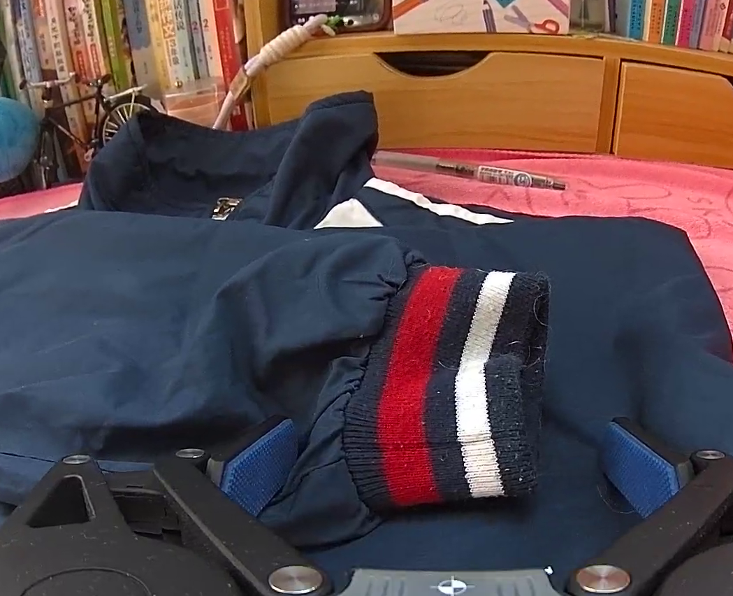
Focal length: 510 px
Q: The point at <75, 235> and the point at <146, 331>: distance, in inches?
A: 4 in
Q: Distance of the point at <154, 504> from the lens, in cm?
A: 8 cm
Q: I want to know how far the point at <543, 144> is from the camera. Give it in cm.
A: 33 cm
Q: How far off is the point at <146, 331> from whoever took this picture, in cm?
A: 19 cm
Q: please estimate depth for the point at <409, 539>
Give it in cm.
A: 13 cm
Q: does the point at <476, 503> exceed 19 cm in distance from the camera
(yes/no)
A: no
